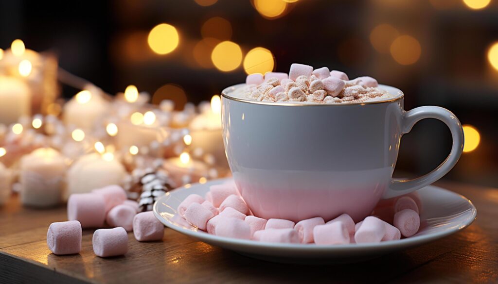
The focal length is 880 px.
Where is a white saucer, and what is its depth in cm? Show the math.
Pixel: (432, 228)
Edges: (161, 221), (474, 219)
Size in the image = sqrt((474 - 161)^2 + (221 - 219)^2) = 313 px
True size ≈ 16.0 cm
Distance from the camera = focal length * true size / size in the image = 880 * 16.0 / 313 = 45.0 cm
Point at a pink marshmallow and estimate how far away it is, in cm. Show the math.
Pixel: (277, 236)
Edges: (254, 235), (298, 236)
Size in the image = sqrt((298 - 254)^2 + (236 - 235)^2) = 44 px
True size ≈ 2.2 cm
Distance from the camera = focal length * true size / size in the image = 880 * 2.2 / 44 = 44.0 cm
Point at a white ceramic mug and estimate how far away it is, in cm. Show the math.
Pixel: (323, 154)
Edges: (227, 158), (460, 149)
Size in the image = sqrt((460 - 227)^2 + (158 - 149)^2) = 233 px
True size ≈ 12.1 cm
Distance from the camera = focal length * true size / size in the image = 880 * 12.1 / 233 = 45.7 cm
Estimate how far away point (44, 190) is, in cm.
56.4
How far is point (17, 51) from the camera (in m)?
0.70
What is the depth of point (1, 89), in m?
0.66
